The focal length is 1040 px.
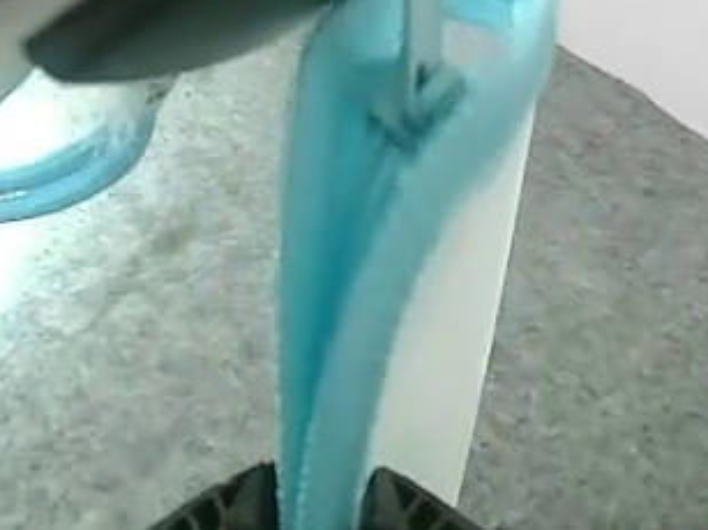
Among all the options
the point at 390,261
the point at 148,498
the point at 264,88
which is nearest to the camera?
the point at 390,261

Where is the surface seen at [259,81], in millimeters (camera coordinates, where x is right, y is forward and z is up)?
(-35, 393, 68)

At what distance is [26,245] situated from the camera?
1.119ft

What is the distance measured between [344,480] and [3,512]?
18.9 cm

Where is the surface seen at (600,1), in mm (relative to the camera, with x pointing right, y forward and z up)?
(112, 473, 119)

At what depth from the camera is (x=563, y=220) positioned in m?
0.371

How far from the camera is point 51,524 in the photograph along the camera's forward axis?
28.7 cm

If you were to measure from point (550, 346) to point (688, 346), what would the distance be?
0.153ft

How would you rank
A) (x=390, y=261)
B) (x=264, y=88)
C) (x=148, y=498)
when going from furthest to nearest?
(x=264, y=88) → (x=148, y=498) → (x=390, y=261)

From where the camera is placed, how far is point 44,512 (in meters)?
0.288

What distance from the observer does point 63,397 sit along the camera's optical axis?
1.014 ft

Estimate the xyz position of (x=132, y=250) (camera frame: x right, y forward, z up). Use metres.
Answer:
(-0.073, 0.344, 0.005)

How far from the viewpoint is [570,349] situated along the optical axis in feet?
1.104

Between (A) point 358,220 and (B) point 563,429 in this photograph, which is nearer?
(A) point 358,220

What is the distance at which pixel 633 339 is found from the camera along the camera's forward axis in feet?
1.115

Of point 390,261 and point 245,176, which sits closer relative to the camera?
point 390,261

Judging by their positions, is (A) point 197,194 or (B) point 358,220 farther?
(A) point 197,194

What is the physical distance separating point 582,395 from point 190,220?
0.468ft

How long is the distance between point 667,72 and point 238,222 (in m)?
0.214

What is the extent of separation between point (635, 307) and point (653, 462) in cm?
5.8

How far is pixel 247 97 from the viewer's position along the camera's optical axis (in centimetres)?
38.8

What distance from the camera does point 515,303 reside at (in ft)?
1.136

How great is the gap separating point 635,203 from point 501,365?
0.091 m
